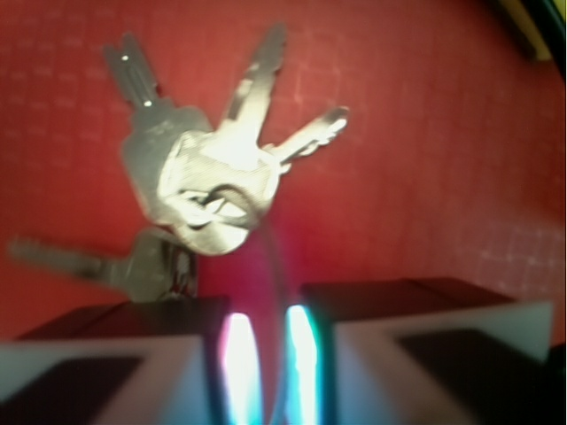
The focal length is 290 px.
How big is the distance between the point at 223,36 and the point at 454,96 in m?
0.065

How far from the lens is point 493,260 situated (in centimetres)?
8.5

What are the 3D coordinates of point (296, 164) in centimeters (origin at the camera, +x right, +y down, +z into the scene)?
(0.7, -1.4, 8.0)

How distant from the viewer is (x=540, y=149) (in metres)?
0.080

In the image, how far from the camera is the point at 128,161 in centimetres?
8.0

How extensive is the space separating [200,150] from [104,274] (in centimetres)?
4.6

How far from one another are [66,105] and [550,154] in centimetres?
14.4

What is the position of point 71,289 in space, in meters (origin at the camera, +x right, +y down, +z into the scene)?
(-0.061, 0.022, 0.086)

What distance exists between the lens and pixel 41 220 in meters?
0.083

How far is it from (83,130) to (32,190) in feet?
0.080

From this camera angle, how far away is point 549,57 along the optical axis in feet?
0.228

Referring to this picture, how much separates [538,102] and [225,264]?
10.5 cm

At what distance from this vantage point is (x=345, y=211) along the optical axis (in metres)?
0.083

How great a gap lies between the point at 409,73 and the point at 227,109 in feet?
0.166

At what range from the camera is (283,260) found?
0.085 metres

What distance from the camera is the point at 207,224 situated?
0.082m

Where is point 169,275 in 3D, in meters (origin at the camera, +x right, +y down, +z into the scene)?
(-0.028, 0.017, 0.081)

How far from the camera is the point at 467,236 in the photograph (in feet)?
0.275
